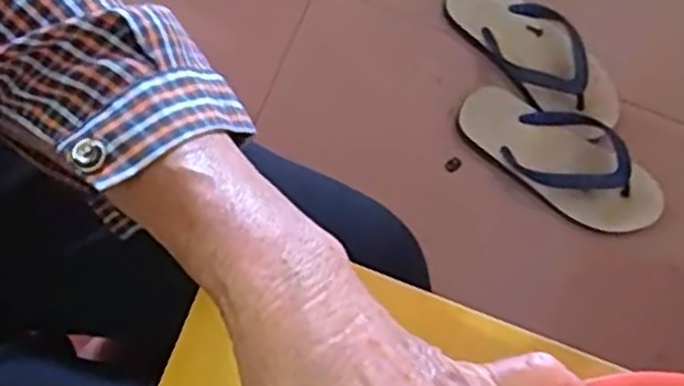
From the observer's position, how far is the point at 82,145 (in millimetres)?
289

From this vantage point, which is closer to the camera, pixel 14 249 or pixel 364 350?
pixel 364 350

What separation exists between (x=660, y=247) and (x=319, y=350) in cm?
72.7

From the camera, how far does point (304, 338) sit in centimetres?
26.3

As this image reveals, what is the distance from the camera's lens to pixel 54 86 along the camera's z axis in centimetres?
30.2

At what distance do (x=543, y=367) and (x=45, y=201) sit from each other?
30.5 centimetres

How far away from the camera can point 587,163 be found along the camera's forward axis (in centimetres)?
89.1

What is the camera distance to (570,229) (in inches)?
35.82

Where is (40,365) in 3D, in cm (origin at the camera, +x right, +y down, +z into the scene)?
(-16.0, 9.1, 41.3)

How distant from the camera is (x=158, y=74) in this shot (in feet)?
1.00

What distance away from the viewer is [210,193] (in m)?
0.28

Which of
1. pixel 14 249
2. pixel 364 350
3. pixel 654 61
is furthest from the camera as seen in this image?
pixel 654 61

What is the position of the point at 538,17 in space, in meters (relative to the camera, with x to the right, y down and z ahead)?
(0.219, -0.198, 0.949)

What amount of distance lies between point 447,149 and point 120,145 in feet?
2.23

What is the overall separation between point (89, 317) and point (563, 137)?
1.963 feet

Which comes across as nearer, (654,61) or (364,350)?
(364,350)

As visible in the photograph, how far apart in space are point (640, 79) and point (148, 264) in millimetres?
734

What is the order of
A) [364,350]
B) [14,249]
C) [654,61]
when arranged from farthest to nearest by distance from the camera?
[654,61]
[14,249]
[364,350]

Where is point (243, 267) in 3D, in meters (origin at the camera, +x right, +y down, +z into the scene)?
(-0.033, 0.025, 0.270)

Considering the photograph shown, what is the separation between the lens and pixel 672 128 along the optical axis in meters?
0.94

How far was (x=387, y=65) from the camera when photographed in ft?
3.12
